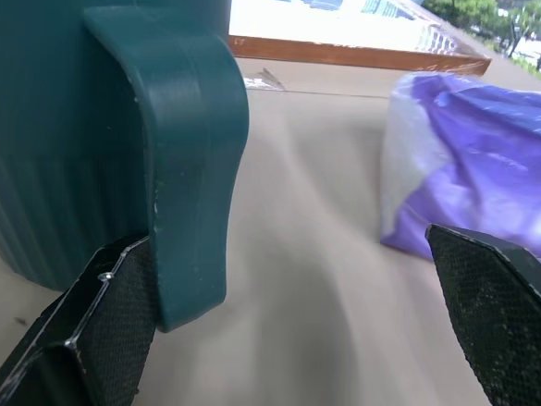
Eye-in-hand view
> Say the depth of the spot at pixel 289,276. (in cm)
Its depth is about 12.9cm.
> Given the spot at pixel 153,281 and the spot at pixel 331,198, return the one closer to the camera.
Pretty sure it's the spot at pixel 153,281.
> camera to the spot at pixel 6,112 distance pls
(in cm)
Somewhere near 7.1cm.
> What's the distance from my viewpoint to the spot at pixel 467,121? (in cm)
The camera is 13.6cm from the spot at pixel 467,121.
